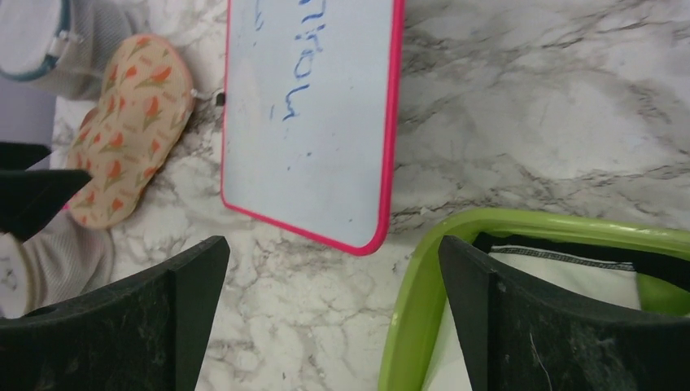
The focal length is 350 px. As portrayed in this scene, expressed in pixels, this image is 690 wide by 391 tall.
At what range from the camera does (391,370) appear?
0.280 m

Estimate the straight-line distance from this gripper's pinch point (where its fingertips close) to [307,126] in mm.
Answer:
143

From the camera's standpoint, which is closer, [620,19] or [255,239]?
[620,19]

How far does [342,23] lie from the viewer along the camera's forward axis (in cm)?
23.3

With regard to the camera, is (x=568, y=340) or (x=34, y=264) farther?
(x=34, y=264)

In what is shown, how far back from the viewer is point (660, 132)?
0.272m

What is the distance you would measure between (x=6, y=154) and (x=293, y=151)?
1.118 feet

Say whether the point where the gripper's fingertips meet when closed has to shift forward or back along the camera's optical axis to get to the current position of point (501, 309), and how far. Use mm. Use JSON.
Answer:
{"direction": "back", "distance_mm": 59}

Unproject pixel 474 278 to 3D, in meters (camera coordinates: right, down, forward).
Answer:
(0.039, 0.025, 0.109)

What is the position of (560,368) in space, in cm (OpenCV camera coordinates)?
(4.0, 3.2, 6.6)

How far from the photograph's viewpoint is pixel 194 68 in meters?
0.502

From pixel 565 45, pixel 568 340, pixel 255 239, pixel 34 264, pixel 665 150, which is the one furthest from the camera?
pixel 34 264

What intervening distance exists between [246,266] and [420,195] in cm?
24.1

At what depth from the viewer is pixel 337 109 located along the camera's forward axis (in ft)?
0.782

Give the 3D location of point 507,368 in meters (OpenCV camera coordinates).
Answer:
(0.040, 0.043, 0.087)

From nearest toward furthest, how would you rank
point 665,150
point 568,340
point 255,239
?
1. point 568,340
2. point 665,150
3. point 255,239

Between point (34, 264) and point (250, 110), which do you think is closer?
point (250, 110)

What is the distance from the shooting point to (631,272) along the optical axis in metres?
0.265

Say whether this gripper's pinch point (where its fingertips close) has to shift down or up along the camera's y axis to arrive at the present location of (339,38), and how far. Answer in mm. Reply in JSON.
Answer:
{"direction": "up", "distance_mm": 125}

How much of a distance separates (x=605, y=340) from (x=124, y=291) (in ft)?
0.334

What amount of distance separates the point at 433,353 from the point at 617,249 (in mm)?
173

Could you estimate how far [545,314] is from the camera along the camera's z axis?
0.070 meters

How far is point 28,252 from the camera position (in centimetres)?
49.4

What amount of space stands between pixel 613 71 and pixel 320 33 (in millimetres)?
241

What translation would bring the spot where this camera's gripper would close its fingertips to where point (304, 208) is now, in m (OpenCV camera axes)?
(-0.026, -0.011, 0.123)

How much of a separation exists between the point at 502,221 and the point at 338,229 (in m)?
0.118

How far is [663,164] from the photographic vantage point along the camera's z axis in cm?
27.0
